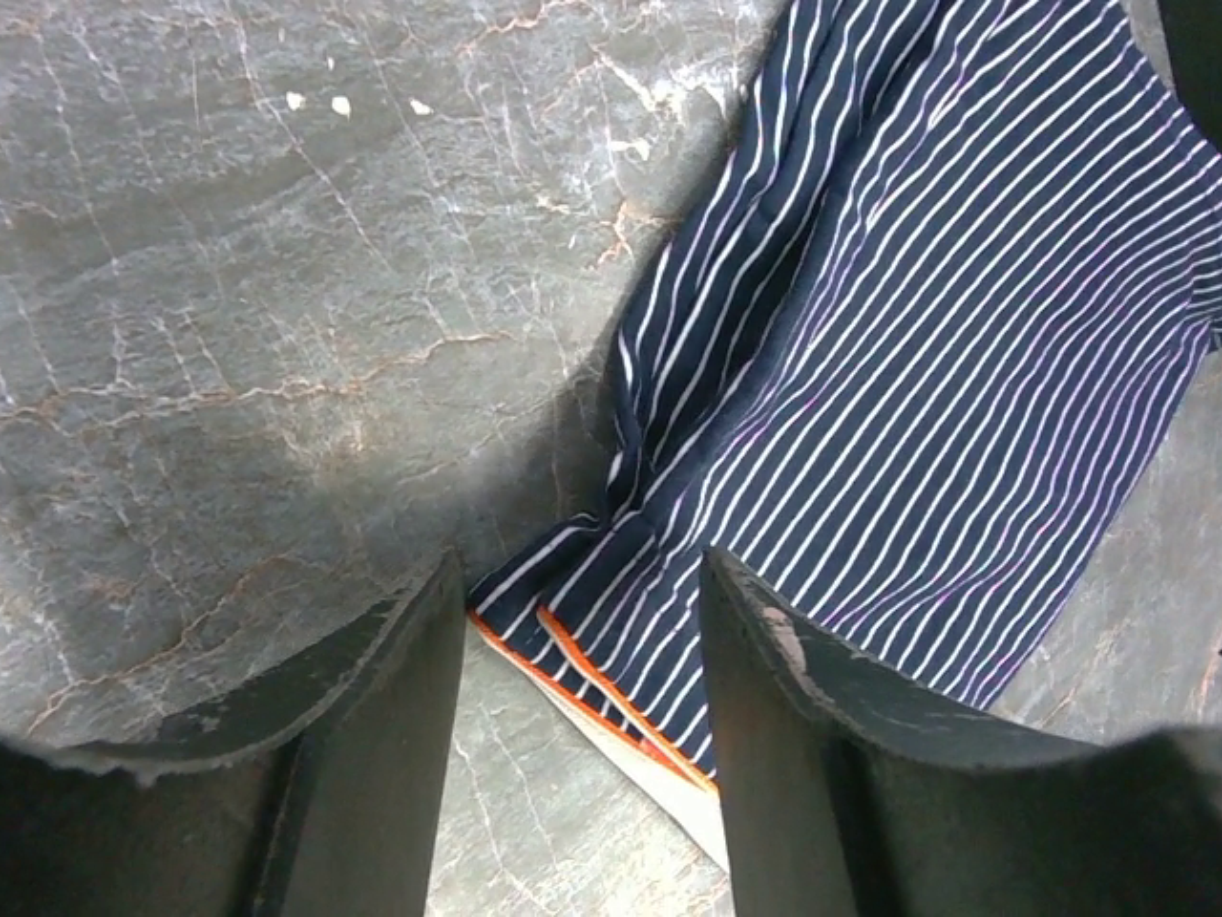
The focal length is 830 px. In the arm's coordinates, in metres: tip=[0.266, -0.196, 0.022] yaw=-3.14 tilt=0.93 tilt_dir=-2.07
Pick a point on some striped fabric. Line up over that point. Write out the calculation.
Striped fabric: pixel (936, 300)
Going straight down, the gripper lands at: (539, 551)
Offset right in the picture ≈ 0.115 m
Offset up in the picture ≈ 0.053 m
Picture right, in the arm's axes = (cos(yaw), sin(yaw)) = (cos(-3.14), sin(-3.14)) = (-1.000, -0.002)
Picture up, in the arm's axes = (-sin(yaw), cos(yaw)) = (0.002, -1.000)
Move = offset right × picture right + offset up × picture up = 0.115 × (-1.000, -0.002) + 0.053 × (0.002, -1.000) = (-0.115, -0.053) m
Goal = tip + move = (0.266, -0.196) + (-0.115, -0.053) = (0.151, -0.249) m
Distance to move = √((-0.115)² + (-0.053)²) = 0.127 m
Lined up before the move (within 0.02 m)? 0.127 ≥ 0.02, so no
